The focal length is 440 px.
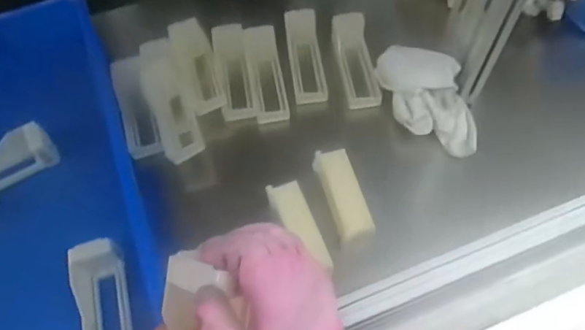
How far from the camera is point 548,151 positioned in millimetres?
1031

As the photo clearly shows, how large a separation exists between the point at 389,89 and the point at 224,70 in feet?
0.85

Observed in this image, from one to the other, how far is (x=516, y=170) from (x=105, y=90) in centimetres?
93.8

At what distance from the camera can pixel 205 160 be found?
0.70 m

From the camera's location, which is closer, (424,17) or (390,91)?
(390,91)

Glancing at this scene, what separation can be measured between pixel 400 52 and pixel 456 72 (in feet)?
0.28

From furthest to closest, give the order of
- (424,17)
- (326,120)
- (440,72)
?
(424,17) > (326,120) > (440,72)

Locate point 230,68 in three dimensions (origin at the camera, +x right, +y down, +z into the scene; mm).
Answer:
(-100, -153, 701)

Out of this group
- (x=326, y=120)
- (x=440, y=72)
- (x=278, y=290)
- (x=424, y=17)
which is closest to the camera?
(x=278, y=290)

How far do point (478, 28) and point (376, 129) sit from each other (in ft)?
0.67

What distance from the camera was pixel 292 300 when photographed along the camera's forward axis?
253 millimetres

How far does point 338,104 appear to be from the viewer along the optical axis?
2.293 feet

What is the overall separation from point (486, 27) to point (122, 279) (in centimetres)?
58.2

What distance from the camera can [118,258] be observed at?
55.7cm

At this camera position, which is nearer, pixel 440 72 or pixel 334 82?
pixel 440 72

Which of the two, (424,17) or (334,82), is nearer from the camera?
(334,82)

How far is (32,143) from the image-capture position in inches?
25.03

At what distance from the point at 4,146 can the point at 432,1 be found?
0.75 metres

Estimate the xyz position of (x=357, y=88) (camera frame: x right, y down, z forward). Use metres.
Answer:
(0.105, -0.123, 0.708)

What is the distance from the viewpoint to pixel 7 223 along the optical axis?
688mm

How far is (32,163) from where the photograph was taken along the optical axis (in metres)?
0.70

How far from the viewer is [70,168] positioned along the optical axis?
2.866 ft

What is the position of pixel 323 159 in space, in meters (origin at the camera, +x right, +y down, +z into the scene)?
(0.042, -0.007, 0.601)
